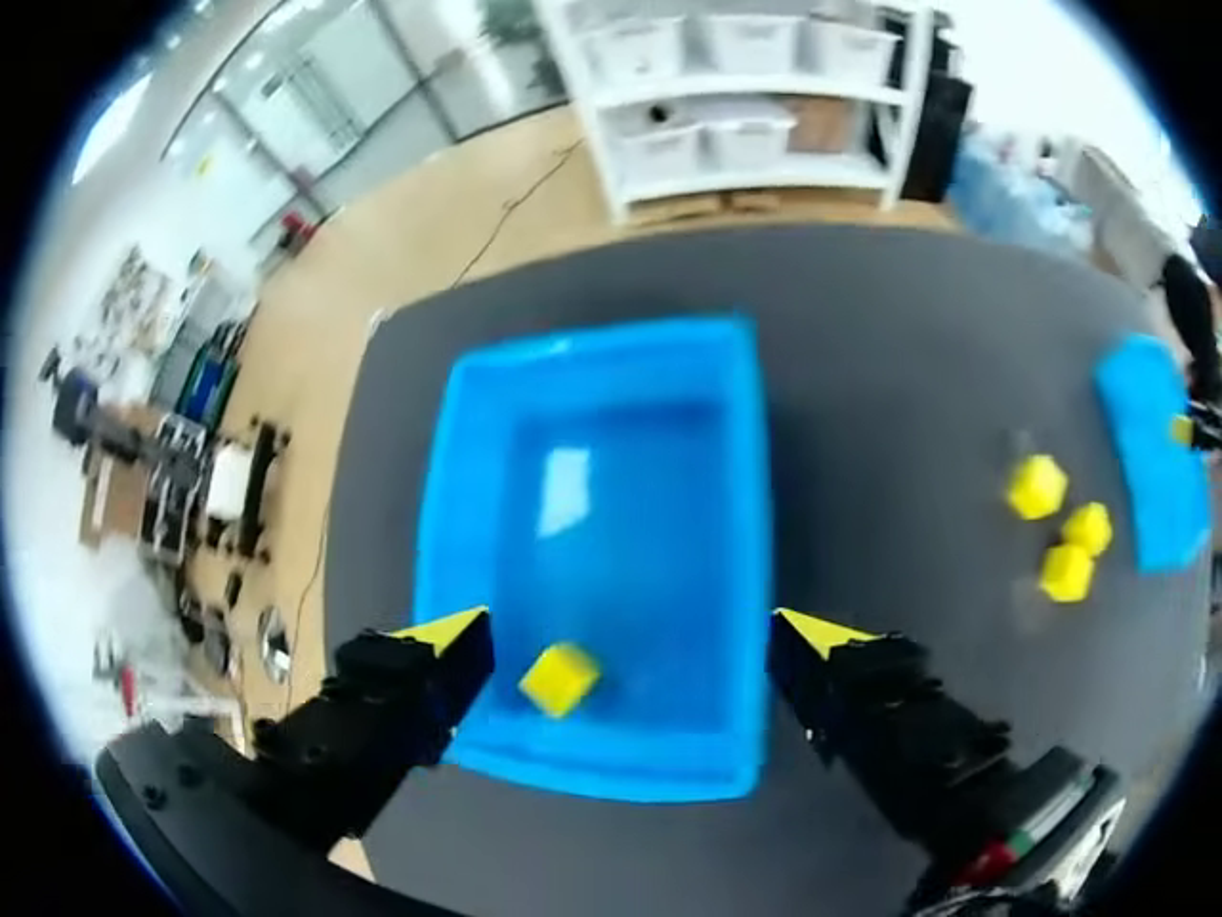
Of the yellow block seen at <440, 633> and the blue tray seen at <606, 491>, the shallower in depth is the yellow block.
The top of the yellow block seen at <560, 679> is 3.2 cm above the table.
